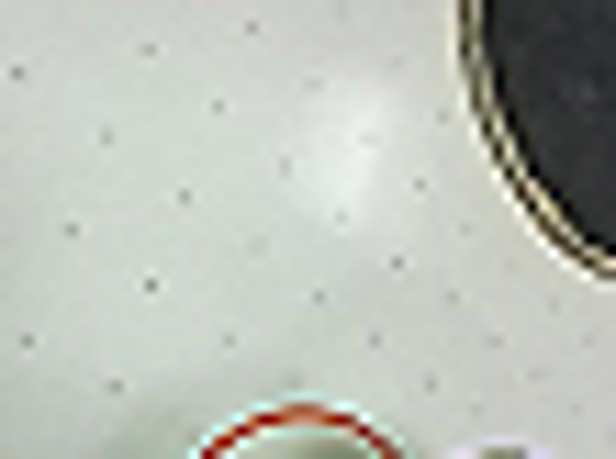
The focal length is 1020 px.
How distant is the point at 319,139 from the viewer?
0.287 m

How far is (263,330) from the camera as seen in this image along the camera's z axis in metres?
0.263

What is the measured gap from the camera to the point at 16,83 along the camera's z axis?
0.217 meters

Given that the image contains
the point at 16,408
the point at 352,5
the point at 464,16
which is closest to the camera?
the point at 16,408

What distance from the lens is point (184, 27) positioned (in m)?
0.255

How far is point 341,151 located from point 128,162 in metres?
0.077

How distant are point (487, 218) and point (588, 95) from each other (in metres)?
0.071

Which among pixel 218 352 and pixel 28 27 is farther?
pixel 218 352

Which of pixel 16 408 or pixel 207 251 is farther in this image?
pixel 207 251

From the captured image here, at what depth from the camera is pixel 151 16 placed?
24.8 cm

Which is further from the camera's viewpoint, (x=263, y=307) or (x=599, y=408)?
(x=599, y=408)

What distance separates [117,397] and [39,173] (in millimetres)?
54

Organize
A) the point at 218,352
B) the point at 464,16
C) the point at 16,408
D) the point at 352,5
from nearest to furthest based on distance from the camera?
the point at 16,408 < the point at 218,352 < the point at 352,5 < the point at 464,16

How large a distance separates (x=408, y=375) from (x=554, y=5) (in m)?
0.151

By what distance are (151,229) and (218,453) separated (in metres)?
0.057

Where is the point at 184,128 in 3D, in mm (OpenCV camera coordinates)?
(-31, -25, 251)

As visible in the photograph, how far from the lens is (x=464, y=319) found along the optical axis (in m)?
0.329

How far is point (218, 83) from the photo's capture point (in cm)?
26.1

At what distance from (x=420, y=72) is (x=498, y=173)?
1.94 inches

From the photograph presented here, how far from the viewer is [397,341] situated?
0.993 ft

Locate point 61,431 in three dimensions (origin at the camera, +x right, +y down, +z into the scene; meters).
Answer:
(-0.054, 0.044, 0.215)

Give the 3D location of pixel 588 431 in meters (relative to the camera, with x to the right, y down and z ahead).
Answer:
(0.098, 0.072, 0.376)

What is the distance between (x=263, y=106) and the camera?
0.273 m
